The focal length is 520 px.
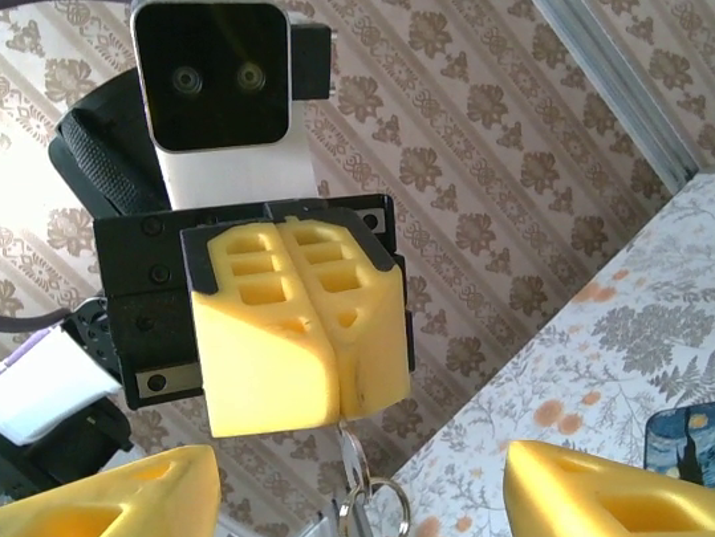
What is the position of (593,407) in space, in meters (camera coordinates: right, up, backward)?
(0.262, -0.154, -0.572)

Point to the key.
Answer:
(352,446)

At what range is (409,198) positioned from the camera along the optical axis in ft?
2.57

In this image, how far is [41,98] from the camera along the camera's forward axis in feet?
2.22

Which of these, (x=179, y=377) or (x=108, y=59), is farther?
(x=108, y=59)

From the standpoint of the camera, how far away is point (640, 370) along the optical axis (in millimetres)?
565

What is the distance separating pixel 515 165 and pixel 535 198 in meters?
0.06

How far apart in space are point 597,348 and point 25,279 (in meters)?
0.76

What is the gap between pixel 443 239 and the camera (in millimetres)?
801

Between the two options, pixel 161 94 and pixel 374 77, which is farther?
pixel 374 77

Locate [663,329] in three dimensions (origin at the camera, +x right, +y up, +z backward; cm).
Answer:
(34.8, -6.9, -58.6)

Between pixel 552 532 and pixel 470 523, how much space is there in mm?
567

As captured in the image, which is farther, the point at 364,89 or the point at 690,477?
the point at 364,89

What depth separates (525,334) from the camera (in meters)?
0.84

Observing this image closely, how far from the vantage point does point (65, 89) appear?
2.238ft

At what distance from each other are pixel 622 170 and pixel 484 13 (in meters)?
0.33

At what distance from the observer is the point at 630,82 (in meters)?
0.79

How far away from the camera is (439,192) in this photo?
791mm
